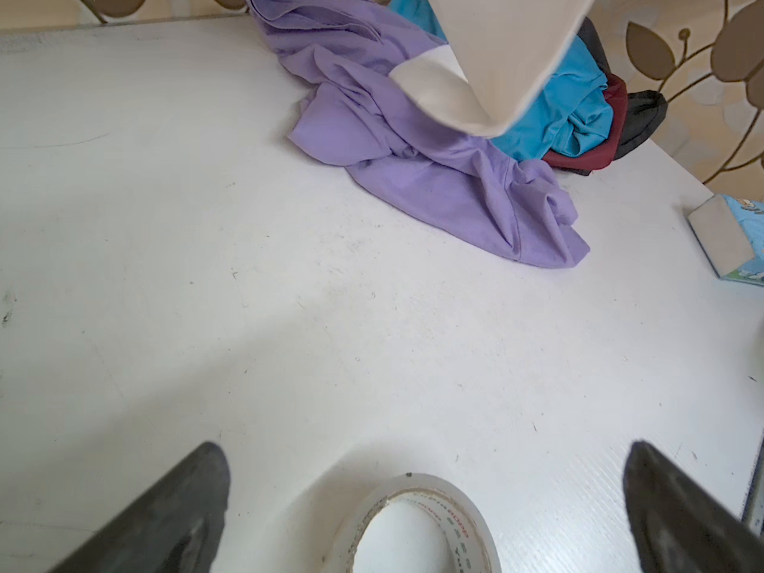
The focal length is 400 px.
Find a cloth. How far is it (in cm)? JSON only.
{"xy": [439, 173], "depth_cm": 43.9}
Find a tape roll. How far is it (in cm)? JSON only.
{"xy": [423, 490], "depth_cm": 22.4}
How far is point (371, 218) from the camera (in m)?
0.38
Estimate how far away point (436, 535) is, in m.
0.25
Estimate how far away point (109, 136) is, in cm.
33.8
